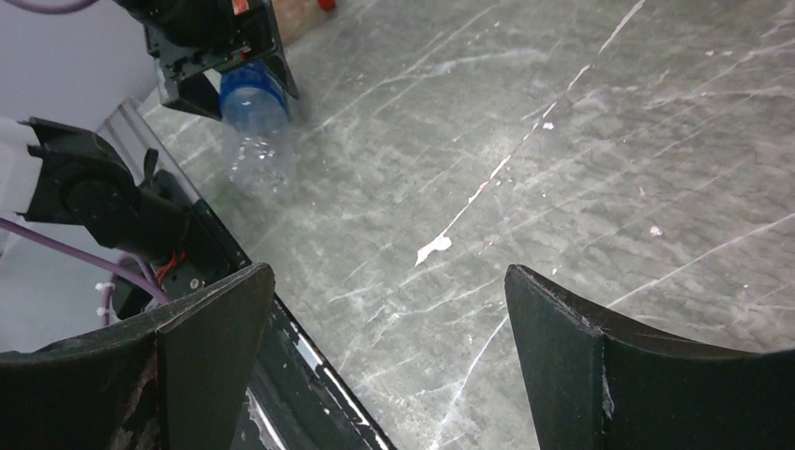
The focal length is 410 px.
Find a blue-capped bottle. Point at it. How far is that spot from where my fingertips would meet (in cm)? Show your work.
Where the fingertips would meet: at (389, 274), depth ≈ 14.9 cm
Blue-capped bottle: at (258, 141), depth ≈ 39.1 cm
Forward = object depth − fingertip depth = 39.1 − 14.9 = 24.2 cm
Right of the fingertips ≈ -13.6 cm
Down from the fingertips ≈ -9.8 cm
Straight-line distance = √(forward² + right² + down²) = √(24.2² + (-13.6)² + (-9.8)²) = 29.4 cm
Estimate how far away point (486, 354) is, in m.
0.276
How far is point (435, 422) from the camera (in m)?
0.272
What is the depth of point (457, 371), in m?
0.279
